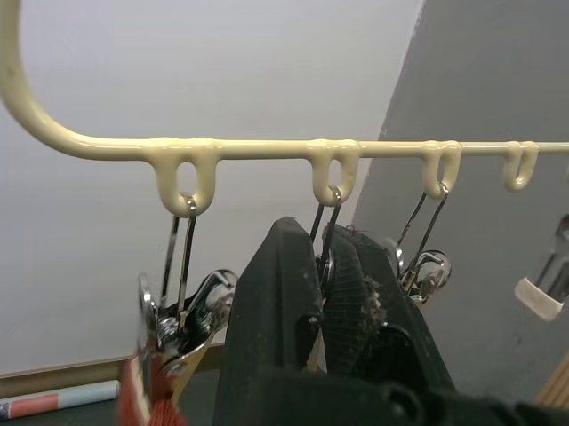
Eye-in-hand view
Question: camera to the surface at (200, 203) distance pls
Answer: Around 10.7 cm.

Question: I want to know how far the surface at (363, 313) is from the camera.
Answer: Roughly 6.7 cm from the viewpoint.

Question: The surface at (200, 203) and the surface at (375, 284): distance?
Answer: Around 6.0 cm.

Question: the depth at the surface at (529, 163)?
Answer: 15.8 cm.

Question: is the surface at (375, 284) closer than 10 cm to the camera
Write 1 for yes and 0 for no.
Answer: 1

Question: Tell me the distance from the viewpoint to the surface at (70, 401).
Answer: I'd estimate 82.9 cm.

